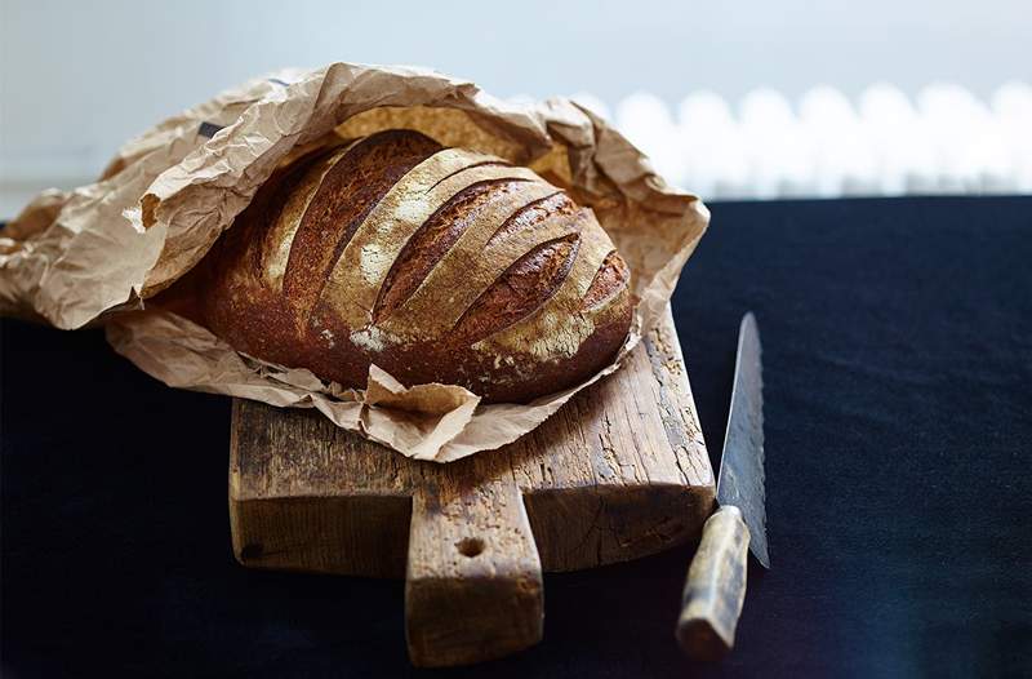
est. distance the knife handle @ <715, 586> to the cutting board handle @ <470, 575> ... 0.132 m.
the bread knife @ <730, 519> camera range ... 1.050 m.
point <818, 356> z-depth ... 1.322 m.
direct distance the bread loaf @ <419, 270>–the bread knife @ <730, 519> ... 0.238 m.
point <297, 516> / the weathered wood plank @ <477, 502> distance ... 0.104 m.
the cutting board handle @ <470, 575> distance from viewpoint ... 1.010 m.
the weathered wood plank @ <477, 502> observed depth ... 1.062 m.
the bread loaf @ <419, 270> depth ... 1.123 m.
